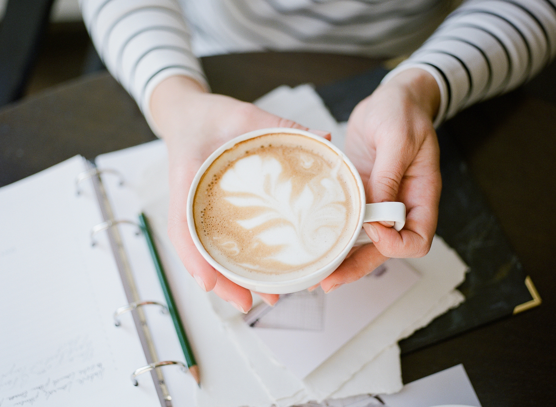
(1) Please give distance of the green pencil near [169, 299] from the white ceramic mug near [322, 272].
a: 4.5 centimetres b: 15.3 centimetres c: 8.3 centimetres
Solution: b
(2) The green pencil length?
a: 15.0 centimetres b: 8.9 centimetres c: 5.3 centimetres d: 3.2 centimetres
Solution: a
(3) check: width of the white ceramic mug near [322, 272] < 20 centimetres?
a: No b: Yes
Solution: b
(4) Which sits closer to the camera, the white ceramic mug near [322, 272] or the green pencil, in this frame?
a: the white ceramic mug b: the green pencil
Solution: a
(5) Where along the depth axis is the black folder, counting from the camera?
a: 8.6 centimetres b: 25.4 centimetres c: 14.8 centimetres d: 43.6 centimetres
Solution: d
